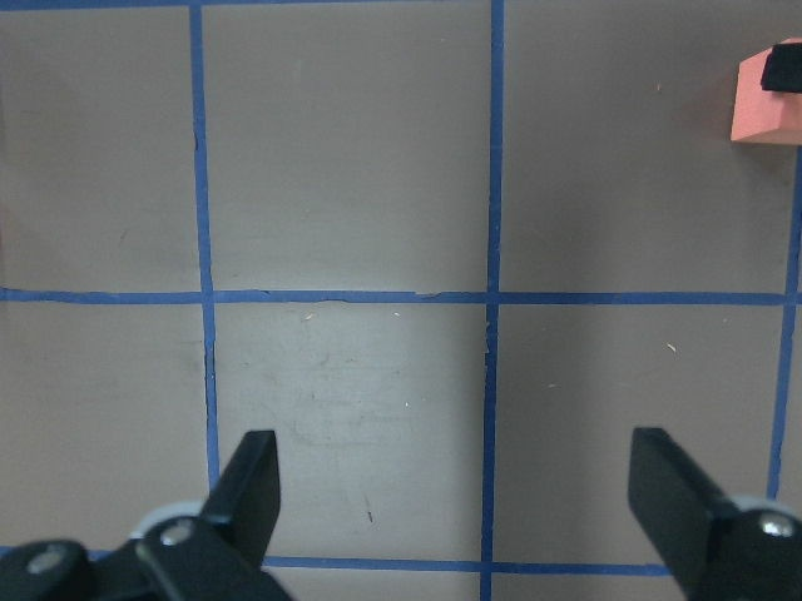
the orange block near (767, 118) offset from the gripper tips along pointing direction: 11.5 inches.
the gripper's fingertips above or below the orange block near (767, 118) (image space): Below.
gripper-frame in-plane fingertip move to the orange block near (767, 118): 9.3 inches right, then 4.4 inches up.
